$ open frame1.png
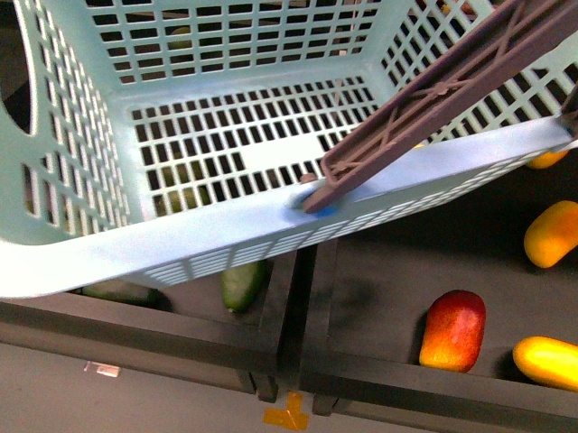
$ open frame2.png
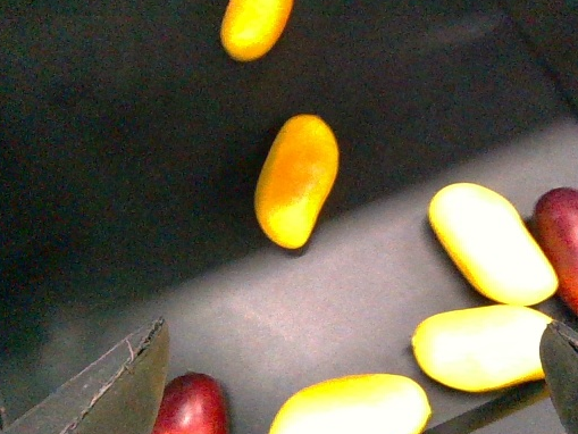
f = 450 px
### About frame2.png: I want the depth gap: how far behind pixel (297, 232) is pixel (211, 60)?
12.2 centimeters

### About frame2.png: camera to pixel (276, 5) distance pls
46.2 centimeters

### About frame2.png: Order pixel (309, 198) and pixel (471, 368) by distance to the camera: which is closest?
pixel (471, 368)

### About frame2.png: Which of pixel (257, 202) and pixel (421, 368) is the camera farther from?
pixel (257, 202)

